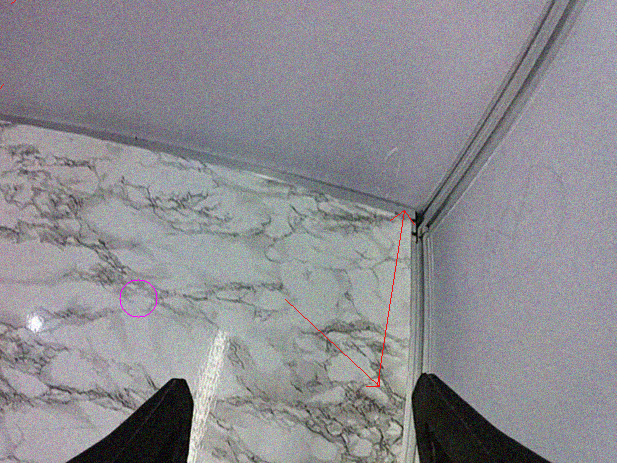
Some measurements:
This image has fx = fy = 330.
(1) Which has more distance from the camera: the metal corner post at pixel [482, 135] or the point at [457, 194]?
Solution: point at [457, 194]
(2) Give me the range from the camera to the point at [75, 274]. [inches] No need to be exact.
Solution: 14
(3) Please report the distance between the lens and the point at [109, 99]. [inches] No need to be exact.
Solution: 19
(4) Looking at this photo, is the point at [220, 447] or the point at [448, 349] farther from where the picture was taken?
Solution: point at [448, 349]
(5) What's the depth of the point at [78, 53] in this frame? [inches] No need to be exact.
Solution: 16
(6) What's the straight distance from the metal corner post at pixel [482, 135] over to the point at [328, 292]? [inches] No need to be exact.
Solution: 12
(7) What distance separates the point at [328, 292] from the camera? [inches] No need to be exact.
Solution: 17
